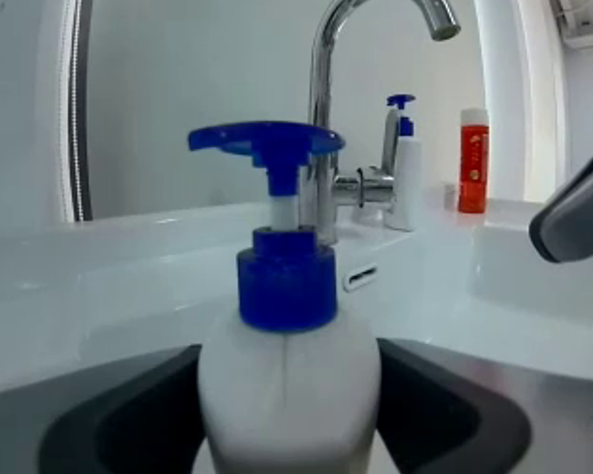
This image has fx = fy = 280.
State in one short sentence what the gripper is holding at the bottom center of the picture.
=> It is a white bottle with a blue pump top.
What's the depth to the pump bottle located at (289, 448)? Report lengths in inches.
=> 2.5 inches.
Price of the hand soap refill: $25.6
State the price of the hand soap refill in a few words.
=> It costs $25.6
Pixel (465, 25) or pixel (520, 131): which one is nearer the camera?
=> Pixel (465, 25).
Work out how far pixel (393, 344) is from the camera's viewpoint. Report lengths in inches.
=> 3.3 inches.
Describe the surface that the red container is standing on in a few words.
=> A glossy white sink ledge
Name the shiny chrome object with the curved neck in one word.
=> Faucet
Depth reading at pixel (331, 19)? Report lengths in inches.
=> 8.8 inches.
